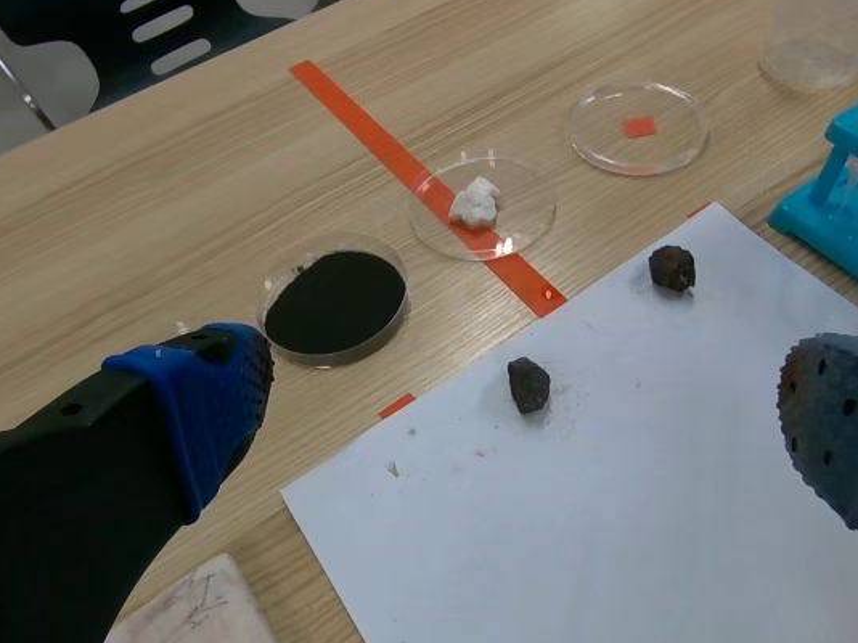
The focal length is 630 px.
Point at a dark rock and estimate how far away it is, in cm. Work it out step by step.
Location: (529, 380)
Edges: (521, 357), (538, 409)
Apparent span = √((538 - 521)² + (409 - 357)²) = 55 px
Real span ≈ 2.7 cm
Distance = focal length × real span / apparent span = 630 × 2.7 / 55 = 30.9 cm
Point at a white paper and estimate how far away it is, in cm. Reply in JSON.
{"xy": [617, 555], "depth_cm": 27.6}
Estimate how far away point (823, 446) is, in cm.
9.6
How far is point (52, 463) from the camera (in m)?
0.069
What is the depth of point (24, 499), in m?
0.066
